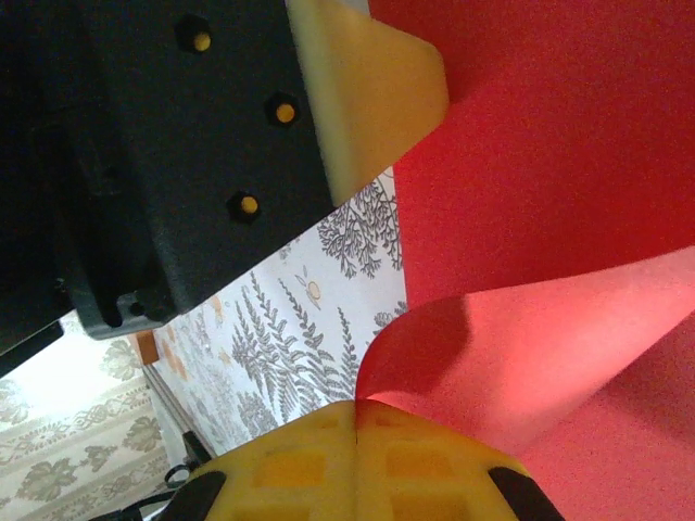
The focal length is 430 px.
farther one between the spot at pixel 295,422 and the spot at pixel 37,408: the spot at pixel 37,408
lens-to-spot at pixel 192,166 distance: 71mm
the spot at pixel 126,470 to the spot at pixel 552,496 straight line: 759mm
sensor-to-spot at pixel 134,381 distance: 652mm
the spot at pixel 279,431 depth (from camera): 76mm
